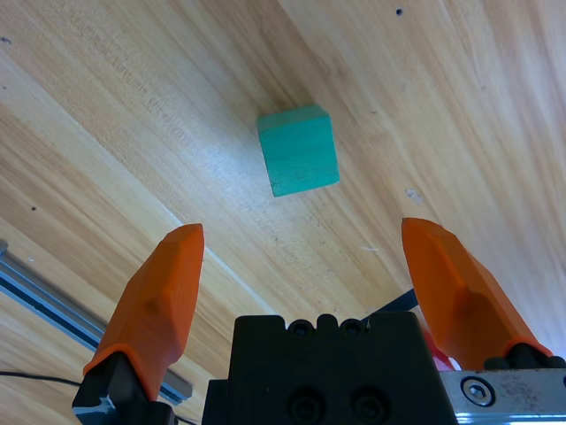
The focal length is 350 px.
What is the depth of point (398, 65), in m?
0.216
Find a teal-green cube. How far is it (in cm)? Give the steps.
Location: (298, 150)
Opposite edges: (263, 158), (333, 142)
Apparent size = √((333 − 263)² + (158 − 142)²) = 72 px
True size ≈ 4.0 cm
Depth = focal length × true size ÷ apparent size = 350 × 4.0 ÷ 72 = 19.4 cm
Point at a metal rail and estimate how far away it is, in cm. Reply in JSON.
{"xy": [53, 302], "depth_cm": 26.0}
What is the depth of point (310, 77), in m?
0.216
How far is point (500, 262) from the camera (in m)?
0.293
